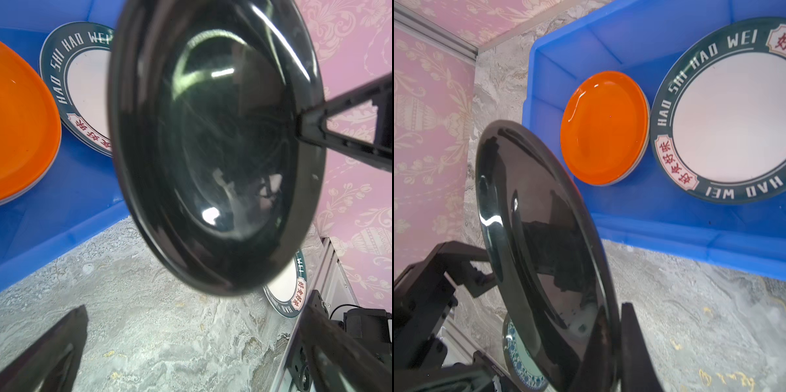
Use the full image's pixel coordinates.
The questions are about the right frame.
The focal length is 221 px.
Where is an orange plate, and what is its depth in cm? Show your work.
Pixel: (604, 129)
Edges: (605, 71), (605, 184)
Apparent size = 184 - 71 = 113 px
Real size ~ 14.9 cm
Distance from the camera = focal length * real size / apparent size = 221 * 14.9 / 113 = 29.1 cm
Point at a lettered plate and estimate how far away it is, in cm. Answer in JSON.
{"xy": [743, 115], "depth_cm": 23.5}
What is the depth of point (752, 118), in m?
0.229
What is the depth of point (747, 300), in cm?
24.2
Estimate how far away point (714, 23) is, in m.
0.242
